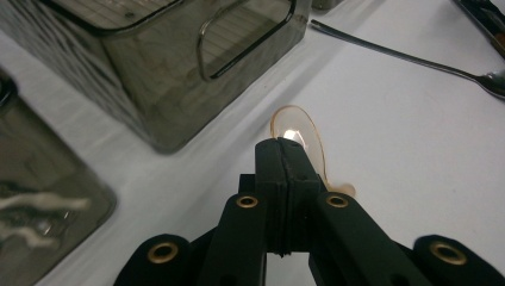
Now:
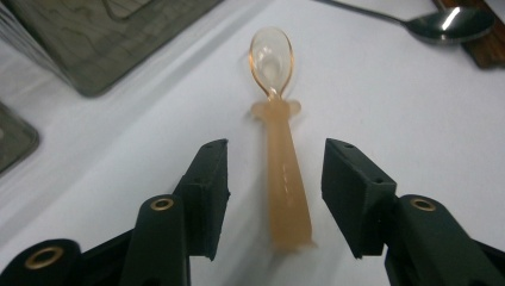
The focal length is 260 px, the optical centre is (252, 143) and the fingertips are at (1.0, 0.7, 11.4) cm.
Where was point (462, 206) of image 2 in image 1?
out of view
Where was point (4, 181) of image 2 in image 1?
[81, 250]
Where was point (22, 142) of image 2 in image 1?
[101, 205]
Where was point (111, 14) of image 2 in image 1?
[202, 74]
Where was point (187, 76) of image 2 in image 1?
[263, 133]
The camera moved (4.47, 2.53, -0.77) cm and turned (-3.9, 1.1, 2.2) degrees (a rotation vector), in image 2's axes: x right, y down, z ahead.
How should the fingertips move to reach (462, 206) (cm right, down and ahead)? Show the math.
Same point in image 1: out of view, so can't triangulate
Depth ~ 13.0 cm
Right of the camera ~ 10.7 cm
Down from the camera ~ 3.2 cm
From the fingertips = (right, down, depth) - fingertips = (10.7, 3.2, 13.0) - (1.0, 0.7, 11.4) = (9.7, 2.5, 1.6) cm
Would the fingertips close on that exact spot? no
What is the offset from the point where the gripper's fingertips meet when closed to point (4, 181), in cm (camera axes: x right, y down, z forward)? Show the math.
Same point in image 1: (81, 250)
Lens distortion: small
With the camera's turn undone = (81, 250) rotated by (3.9, -1.1, -2.2) degrees = (82, 237)
Parallax in x = 82 - 4 = 78 px
Pixels from centre = 82 - 252 = -170 px
Depth = (focal length * move right - pixels from centre * move ahead) / parallax = (260 * 4.47 - (-170) * (-0.77)) / 78 = (1162.2 - 130.9) / 78 = 1031.3 / 78 = 13.2 cm
Right of the camera ~ -12.8 cm
Down from the camera ~ 2.0 cm
From the fingertips = (right, down, depth) - fingertips = (-12.8, 2.0, 13.2) - (1.0, 0.7, 11.4) = (-13.8, 1.3, 1.8) cm
Would the fingertips close on that exact spot? no
